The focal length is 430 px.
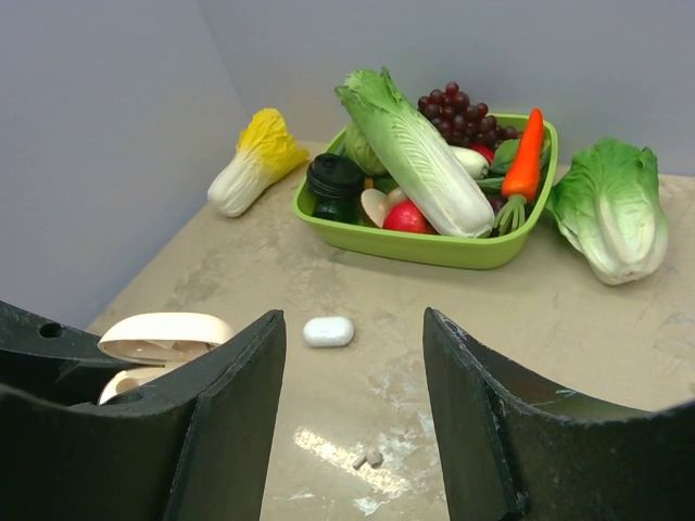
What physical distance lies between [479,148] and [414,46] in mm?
188

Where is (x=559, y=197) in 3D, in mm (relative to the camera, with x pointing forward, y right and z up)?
(548, 263, 90)

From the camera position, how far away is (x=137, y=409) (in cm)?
6.3

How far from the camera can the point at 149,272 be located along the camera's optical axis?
747 millimetres

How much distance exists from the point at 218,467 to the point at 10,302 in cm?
72.9

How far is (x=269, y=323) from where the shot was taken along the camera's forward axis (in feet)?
0.410

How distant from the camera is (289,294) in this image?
24.72 inches

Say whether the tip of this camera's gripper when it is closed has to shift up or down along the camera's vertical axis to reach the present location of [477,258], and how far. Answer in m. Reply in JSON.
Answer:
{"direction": "up", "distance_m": 0.028}

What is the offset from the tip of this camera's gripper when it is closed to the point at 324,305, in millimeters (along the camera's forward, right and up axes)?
(449, -43, -36)

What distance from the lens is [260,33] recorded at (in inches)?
29.97

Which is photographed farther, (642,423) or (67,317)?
(67,317)

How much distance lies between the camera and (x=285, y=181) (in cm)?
82.4

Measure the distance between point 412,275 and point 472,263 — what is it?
87 mm

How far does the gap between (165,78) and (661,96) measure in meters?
0.771

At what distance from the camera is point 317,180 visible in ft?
2.086

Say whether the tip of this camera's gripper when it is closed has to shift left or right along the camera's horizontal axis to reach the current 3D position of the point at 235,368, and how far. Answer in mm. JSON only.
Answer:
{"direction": "left", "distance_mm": 25}

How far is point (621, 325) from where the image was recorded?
18.59 inches

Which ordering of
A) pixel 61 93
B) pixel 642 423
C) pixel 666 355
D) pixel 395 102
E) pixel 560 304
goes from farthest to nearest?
pixel 61 93 > pixel 395 102 > pixel 560 304 > pixel 666 355 > pixel 642 423

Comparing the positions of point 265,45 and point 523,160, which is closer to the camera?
point 523,160

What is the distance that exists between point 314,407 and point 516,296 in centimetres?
28.1

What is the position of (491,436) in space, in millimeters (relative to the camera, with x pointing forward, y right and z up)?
(72, 23, -29)

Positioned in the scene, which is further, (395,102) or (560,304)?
(395,102)

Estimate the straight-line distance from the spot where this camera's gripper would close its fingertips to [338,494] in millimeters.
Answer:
353

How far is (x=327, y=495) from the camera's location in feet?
1.419

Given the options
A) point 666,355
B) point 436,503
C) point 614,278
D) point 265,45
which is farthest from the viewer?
point 265,45

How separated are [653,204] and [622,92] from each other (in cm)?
18.1

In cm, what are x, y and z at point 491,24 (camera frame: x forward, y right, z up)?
(57.0, 18.2, 32.7)
